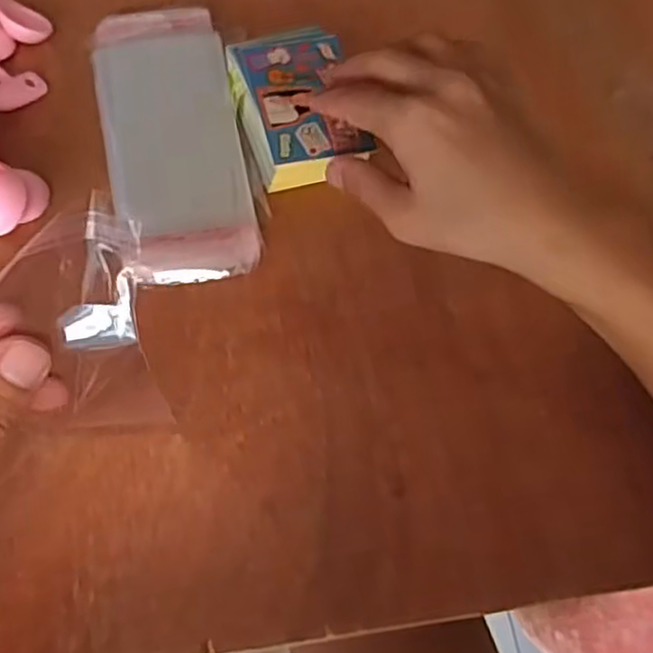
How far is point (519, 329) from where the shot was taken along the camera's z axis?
1.324ft

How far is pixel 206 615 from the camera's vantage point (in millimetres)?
316

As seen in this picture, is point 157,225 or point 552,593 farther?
point 157,225

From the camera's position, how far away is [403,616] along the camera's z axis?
32.7 cm

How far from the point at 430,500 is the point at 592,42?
0.359m

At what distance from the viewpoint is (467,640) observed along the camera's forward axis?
0.438 metres

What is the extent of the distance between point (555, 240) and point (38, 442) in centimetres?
26.2

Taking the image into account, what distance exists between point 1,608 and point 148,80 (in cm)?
32.6

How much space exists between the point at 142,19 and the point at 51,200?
0.552 feet

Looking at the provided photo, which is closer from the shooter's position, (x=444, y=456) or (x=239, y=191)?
(x=444, y=456)

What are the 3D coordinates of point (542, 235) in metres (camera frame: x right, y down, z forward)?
(0.096, -0.042, 0.339)

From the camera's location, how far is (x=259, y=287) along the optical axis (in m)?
0.406

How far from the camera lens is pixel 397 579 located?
334mm

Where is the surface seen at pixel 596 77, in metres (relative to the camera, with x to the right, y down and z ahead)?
(0.180, -0.170, 0.507)

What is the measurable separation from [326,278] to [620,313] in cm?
15.2

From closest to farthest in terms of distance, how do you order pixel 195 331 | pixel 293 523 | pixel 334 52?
pixel 293 523 → pixel 195 331 → pixel 334 52

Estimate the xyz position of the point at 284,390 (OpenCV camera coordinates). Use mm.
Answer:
(-23, 33, 374)

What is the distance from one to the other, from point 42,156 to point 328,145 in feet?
0.593

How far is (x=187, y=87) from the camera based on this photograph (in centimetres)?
46.3

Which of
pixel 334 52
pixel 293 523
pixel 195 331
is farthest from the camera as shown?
pixel 334 52

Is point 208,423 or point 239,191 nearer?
point 208,423

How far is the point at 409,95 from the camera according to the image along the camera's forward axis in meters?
0.345

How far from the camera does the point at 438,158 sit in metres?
0.336
